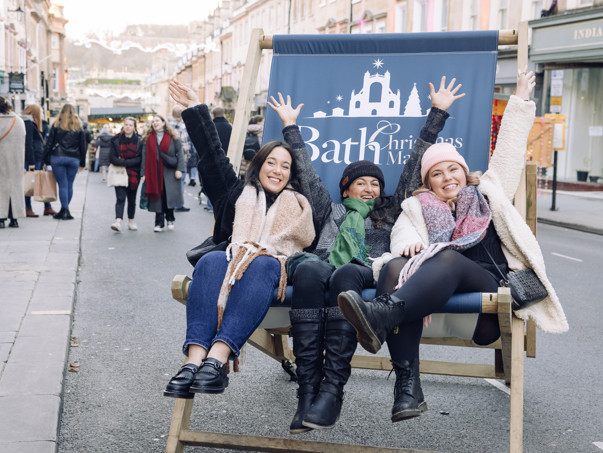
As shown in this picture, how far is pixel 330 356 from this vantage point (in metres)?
2.74

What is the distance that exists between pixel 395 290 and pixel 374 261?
264mm

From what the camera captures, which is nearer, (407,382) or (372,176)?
(407,382)

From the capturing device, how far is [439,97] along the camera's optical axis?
3617mm

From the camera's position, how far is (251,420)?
3.46 m

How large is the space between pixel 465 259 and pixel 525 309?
0.33 metres

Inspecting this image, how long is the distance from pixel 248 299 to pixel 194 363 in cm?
33

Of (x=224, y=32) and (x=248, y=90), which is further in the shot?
(x=224, y=32)

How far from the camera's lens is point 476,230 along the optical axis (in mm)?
3092

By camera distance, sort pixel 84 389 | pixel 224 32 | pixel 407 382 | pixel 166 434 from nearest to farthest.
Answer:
pixel 407 382, pixel 166 434, pixel 84 389, pixel 224 32

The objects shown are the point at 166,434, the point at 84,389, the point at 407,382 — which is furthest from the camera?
the point at 84,389

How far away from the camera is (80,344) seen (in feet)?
15.4

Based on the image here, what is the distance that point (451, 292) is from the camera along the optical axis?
2.78m

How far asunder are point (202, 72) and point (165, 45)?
151 ft

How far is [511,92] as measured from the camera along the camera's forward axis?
20128mm

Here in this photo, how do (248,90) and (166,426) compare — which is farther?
(248,90)

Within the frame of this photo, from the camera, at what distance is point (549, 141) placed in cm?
1382

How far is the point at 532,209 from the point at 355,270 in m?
0.94

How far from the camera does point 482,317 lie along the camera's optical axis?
2.90m

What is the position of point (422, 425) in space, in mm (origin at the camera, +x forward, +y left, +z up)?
(3459, -601, -988)

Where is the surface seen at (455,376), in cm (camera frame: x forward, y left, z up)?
(408, -91, -88)

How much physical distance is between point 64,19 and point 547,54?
232 feet

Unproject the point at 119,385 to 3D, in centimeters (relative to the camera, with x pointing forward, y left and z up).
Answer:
(392, 103, -90)
